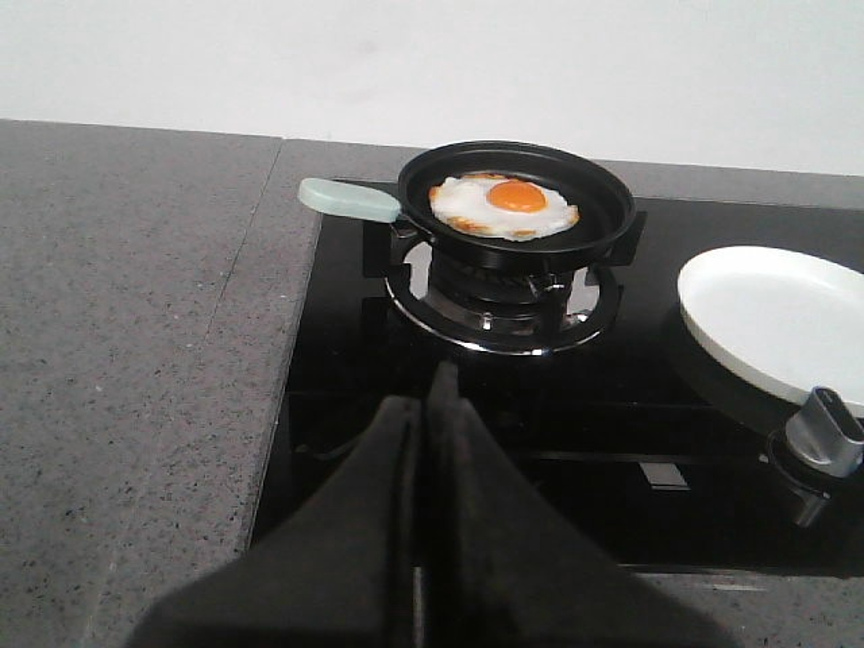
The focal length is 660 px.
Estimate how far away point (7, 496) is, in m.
0.335
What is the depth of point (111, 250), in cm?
52.1
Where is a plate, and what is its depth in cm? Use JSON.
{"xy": [775, 313], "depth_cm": 50.3}
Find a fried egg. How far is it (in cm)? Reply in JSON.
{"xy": [478, 203], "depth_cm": 47.2}
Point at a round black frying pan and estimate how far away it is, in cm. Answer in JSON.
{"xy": [586, 185], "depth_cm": 49.8}
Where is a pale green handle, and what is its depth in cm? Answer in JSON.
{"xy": [328, 196], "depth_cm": 37.2}
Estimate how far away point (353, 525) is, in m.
0.076
